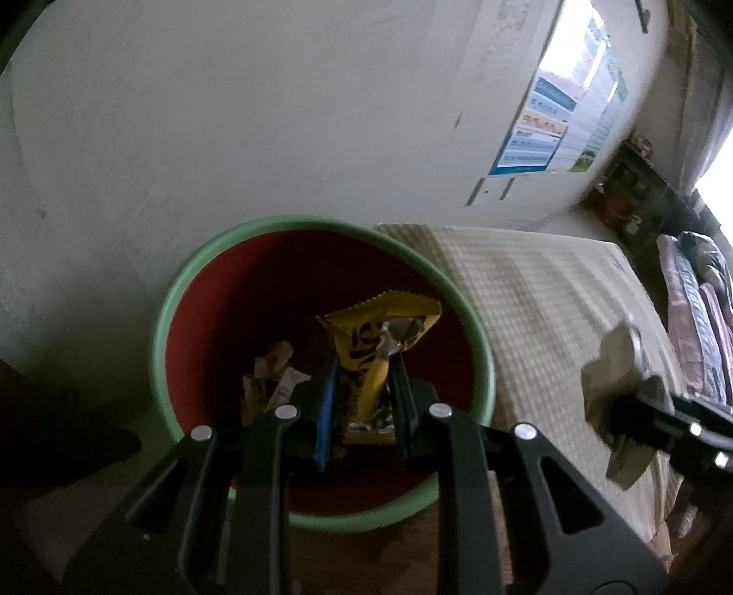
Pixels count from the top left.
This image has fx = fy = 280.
At what distance from the camera does pixel (594,332) appear (centimetres)?
27.7 cm.
Which is farther out, pixel (388,55) or pixel (151,301)?
Pixel (151,301).
Check: pixel (312,221) nearer than 10 cm to camera? Write 1 for yes and 0 for no.
0
In this image, which is closer: pixel (565,217) or pixel (328,505)?
Pixel (328,505).
What's the range from the camera to pixel (150,153) (centimetres)?
19.7 cm.
What is the direct line distance between pixel (312,221) and pixel (565,217) (centimetres)?
189.1 cm.
Pixel (388,55) to pixel (150,153), how far (centimetres)?
28.4 cm.
